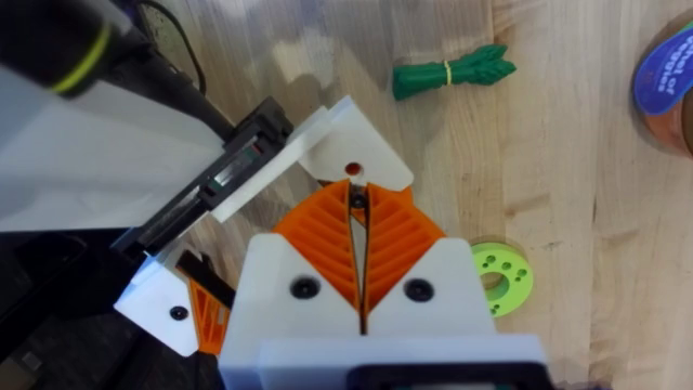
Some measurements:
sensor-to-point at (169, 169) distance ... 158 millimeters
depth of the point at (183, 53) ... 337 millimeters
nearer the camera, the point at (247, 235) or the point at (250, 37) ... the point at (250, 37)
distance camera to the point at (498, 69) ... 317 millimeters
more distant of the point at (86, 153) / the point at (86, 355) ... the point at (86, 355)
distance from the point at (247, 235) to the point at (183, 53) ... 183 millimeters
